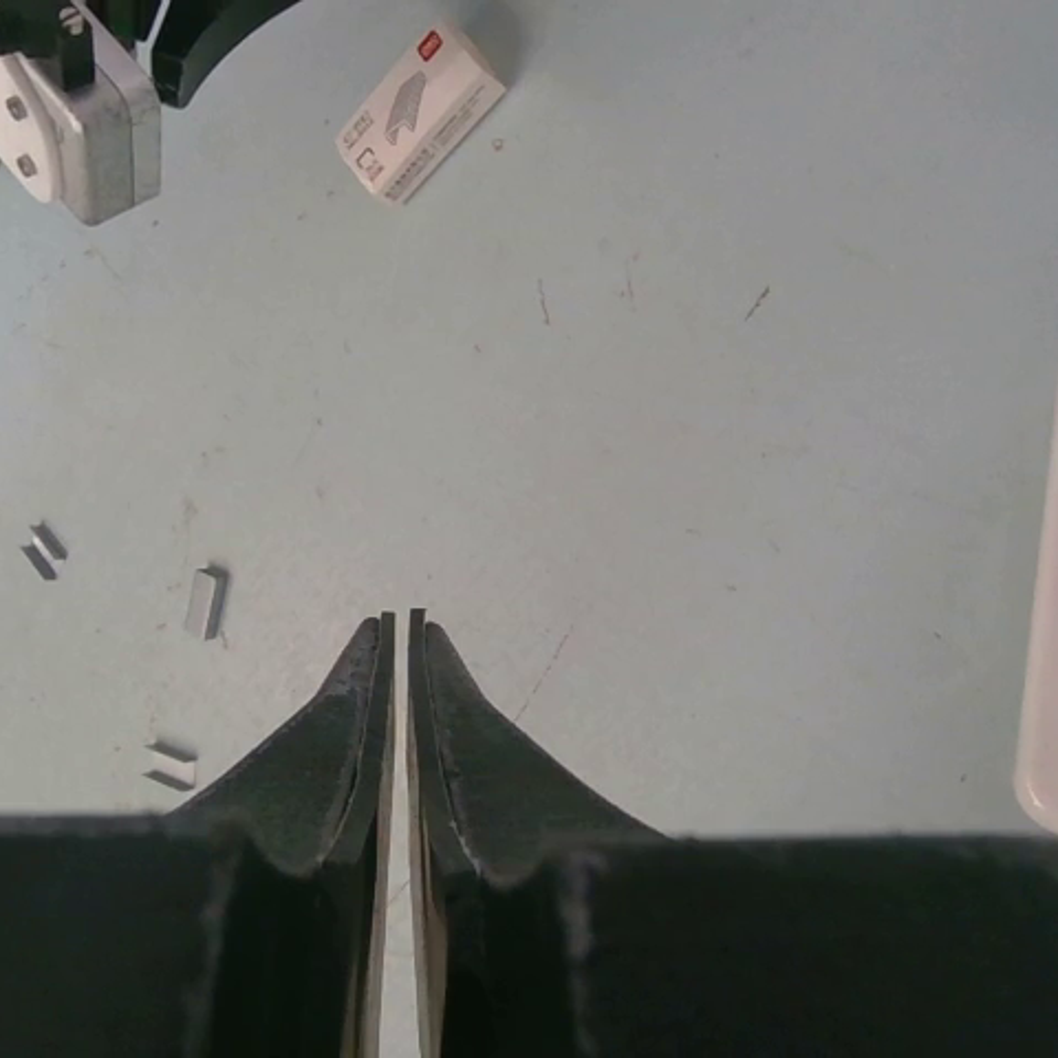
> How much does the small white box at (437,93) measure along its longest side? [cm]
About 5.5 centimetres
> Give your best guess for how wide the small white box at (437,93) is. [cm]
About 3.1 centimetres
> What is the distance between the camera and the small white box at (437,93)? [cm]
About 30.6 centimetres
